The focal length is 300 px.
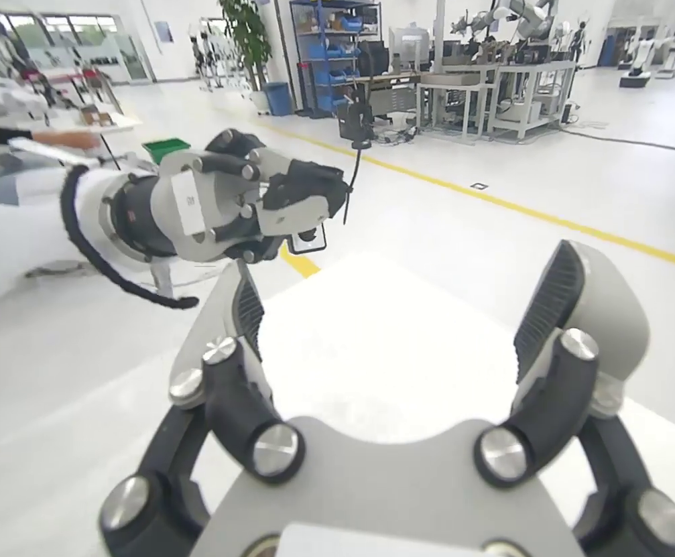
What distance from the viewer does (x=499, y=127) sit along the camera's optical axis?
3232 millimetres

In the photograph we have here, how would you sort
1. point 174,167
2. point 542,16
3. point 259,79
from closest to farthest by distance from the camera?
point 174,167
point 542,16
point 259,79

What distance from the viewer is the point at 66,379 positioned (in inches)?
59.50

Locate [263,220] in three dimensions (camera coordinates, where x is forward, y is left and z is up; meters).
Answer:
(0.173, 0.039, 0.033)

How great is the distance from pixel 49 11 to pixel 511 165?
702.7 cm

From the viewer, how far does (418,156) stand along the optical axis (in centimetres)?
308.6

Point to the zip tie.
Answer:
[352, 176]

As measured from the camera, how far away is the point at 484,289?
1.471 meters

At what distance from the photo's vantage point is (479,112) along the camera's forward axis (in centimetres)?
325.0

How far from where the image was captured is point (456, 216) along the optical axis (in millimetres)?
2045

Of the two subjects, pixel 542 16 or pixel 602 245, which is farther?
pixel 542 16

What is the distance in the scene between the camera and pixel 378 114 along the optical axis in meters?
3.724

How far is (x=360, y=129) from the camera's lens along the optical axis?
355.1 cm

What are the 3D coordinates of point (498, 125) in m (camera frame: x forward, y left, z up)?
(3.220, -2.014, 1.923)

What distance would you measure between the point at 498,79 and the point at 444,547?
4287mm

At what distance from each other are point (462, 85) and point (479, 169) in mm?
1380

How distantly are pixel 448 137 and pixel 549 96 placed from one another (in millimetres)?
1377

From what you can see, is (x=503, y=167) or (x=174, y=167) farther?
(x=503, y=167)
